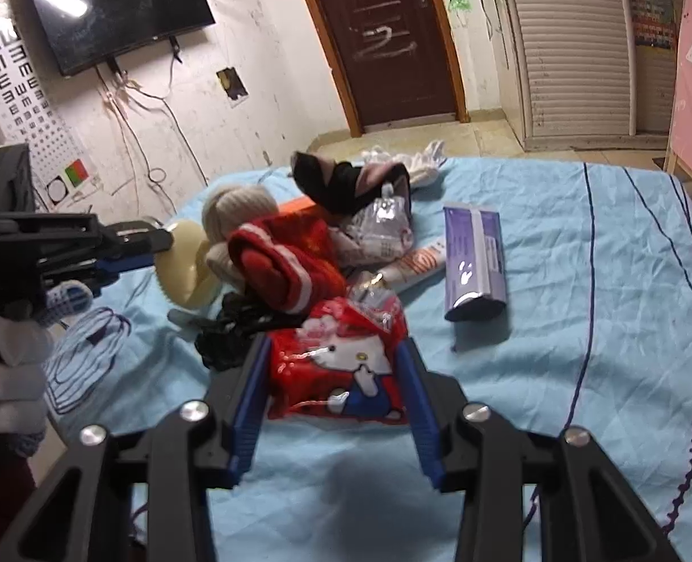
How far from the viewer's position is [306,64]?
2.23 metres

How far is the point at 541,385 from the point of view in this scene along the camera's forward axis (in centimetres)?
14.6

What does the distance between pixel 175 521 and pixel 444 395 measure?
72mm

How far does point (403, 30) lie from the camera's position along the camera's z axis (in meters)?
1.95

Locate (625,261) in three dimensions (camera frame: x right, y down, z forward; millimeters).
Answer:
(185, -10, 176)

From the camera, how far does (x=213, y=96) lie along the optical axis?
148.9 centimetres

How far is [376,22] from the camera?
194.3 cm

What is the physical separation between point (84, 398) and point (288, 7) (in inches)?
104.60

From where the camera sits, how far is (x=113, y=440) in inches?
2.55

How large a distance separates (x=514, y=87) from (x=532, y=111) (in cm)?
17.5

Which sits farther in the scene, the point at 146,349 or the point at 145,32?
the point at 145,32

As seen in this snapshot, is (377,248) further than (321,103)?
No

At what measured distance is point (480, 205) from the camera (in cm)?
26.5

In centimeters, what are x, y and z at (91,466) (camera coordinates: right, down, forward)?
(-5.4, 4.1, 5.3)

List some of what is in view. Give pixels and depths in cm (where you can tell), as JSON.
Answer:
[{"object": "red cartoon-cat snack packet", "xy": [340, 360], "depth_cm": 11.1}, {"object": "black garment", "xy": [346, 179], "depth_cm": 25.5}, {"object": "cream brush", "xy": [184, 269], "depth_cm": 23.3}, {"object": "red knit garment", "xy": [283, 258], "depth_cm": 17.8}, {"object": "purple tube box", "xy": [476, 258], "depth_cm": 19.5}, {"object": "clear plastic wrapper", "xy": [382, 230]}]

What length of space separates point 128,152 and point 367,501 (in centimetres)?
134.2

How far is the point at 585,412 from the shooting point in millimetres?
128
